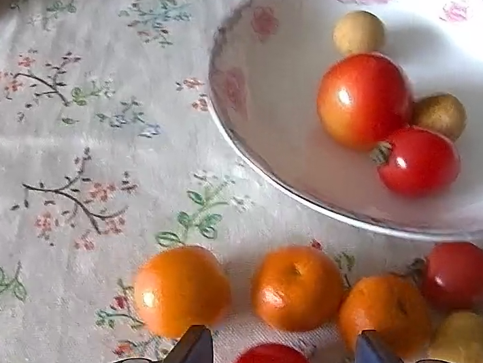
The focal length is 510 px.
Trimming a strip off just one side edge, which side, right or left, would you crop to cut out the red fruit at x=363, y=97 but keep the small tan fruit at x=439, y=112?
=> Left
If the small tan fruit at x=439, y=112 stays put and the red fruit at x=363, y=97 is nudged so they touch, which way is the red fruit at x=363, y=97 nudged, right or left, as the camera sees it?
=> Right
